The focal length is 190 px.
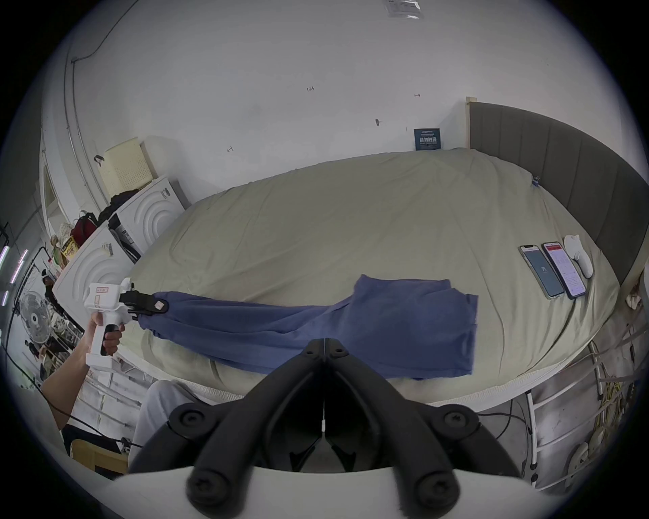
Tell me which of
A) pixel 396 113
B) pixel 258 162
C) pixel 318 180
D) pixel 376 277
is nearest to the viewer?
pixel 376 277

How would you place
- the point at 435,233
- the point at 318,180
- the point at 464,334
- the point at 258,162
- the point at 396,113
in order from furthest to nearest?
the point at 258,162
the point at 396,113
the point at 318,180
the point at 435,233
the point at 464,334

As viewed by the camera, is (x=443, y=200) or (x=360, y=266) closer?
(x=360, y=266)

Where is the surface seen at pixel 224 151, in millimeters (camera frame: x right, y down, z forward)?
(-715, -768, 1108)

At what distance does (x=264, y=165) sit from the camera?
1.17 meters

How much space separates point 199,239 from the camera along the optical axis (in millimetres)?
671

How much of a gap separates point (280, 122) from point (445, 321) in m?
1.28

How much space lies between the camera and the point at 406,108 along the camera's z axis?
2.743ft

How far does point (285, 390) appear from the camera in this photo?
6.2cm

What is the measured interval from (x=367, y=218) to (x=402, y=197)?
15.0 centimetres

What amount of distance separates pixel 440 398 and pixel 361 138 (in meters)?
1.24

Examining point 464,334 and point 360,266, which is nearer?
point 464,334

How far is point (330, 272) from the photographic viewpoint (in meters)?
0.38

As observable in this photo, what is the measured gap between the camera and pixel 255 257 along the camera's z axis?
47.2 cm

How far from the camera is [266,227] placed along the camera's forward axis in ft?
1.88

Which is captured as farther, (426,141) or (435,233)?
(426,141)

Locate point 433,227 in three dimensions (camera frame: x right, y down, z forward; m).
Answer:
(0.253, -0.074, 0.395)

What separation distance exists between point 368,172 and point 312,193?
0.26m

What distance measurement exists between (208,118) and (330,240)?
4.349 ft

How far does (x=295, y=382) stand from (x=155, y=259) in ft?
3.36

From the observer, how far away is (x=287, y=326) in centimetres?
28.9

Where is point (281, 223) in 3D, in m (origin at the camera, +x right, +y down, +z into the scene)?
(-0.132, -0.109, 0.569)

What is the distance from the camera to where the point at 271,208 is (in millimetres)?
678
